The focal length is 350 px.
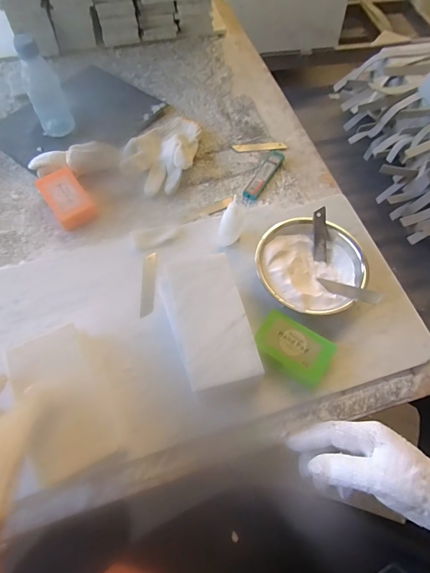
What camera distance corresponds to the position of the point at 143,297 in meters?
0.489

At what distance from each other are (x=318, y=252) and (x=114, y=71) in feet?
1.921

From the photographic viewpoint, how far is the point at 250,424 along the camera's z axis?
0.425 m

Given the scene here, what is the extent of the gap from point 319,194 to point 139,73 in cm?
46.1

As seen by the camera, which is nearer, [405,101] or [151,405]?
[151,405]

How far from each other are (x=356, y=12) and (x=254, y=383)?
8.276 feet

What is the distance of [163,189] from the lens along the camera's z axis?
0.581 metres

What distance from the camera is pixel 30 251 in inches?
21.29

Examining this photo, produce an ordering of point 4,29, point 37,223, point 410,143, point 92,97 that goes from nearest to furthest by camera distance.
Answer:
point 37,223
point 92,97
point 4,29
point 410,143

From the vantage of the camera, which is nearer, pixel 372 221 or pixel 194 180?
pixel 194 180

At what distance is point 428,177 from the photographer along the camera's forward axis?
144.8 cm

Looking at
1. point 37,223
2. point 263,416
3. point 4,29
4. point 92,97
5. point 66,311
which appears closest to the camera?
point 263,416

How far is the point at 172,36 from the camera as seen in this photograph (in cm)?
78.6

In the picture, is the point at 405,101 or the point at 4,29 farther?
the point at 405,101

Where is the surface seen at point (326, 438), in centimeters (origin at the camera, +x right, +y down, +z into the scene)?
(11.3, 15.4, 35.4)

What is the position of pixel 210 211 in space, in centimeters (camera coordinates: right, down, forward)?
(-0.7, -12.5, 58.4)

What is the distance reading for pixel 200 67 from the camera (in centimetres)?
75.2

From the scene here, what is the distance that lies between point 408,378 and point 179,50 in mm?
803

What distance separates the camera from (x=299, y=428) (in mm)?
434

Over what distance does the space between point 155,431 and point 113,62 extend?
741mm

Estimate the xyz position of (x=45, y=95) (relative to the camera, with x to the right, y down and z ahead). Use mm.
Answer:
(-288, -324, 591)

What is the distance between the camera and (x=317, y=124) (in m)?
1.885

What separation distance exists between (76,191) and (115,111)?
223 mm
